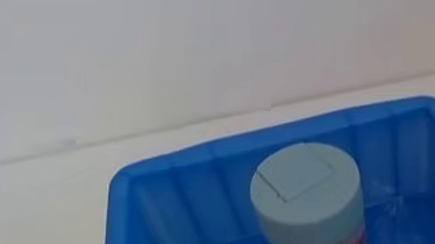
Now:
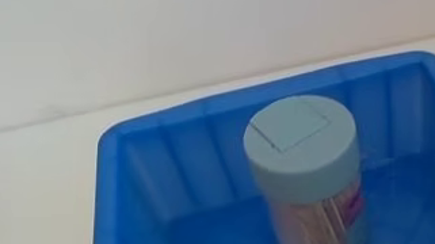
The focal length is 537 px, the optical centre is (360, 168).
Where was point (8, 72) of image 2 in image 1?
[25, 105]
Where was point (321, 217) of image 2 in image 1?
out of view
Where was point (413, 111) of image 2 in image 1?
[419, 154]
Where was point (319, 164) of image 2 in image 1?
[323, 215]
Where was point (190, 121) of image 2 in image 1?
[199, 164]
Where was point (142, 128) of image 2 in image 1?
[153, 170]
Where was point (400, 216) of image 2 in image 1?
out of view
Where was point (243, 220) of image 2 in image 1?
out of view
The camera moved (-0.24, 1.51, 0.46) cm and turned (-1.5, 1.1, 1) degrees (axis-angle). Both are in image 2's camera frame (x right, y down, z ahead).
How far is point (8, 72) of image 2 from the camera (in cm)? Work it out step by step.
In image 1: (25, 105)
Lens distortion: small
Corrected for the turn = (25, 105) rotated by (1.5, -1.1, -1) degrees = (8, 96)
Disparity in y = 96 - 72 = 24 px
Pixels from centre = 96 - 168 = -72 px
Depth = (focal length · move down - pixels from centre · move ahead) / disparity = (537 · 1.51 - (-72) · 0.46) / 24 = (810.87 - (-33.12)) / 24 = 843.99 / 24 = 35.2 cm
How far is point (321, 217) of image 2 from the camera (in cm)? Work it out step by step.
In image 1: out of view, so can't triangulate
Estimated depth ≈ 23.4 cm
